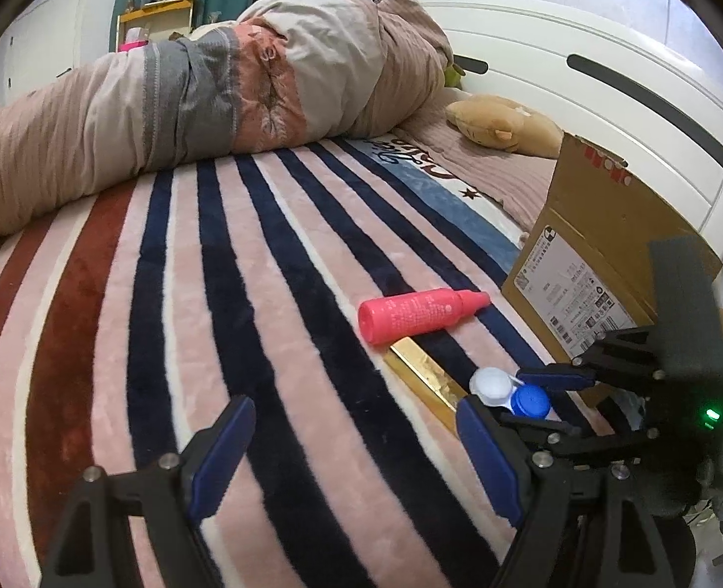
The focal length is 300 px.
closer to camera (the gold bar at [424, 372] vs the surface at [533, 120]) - The gold bar at [424, 372]
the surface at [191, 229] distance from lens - 0.290m
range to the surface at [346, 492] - 0.139m
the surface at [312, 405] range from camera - 0.175m
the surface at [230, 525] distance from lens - 0.111m
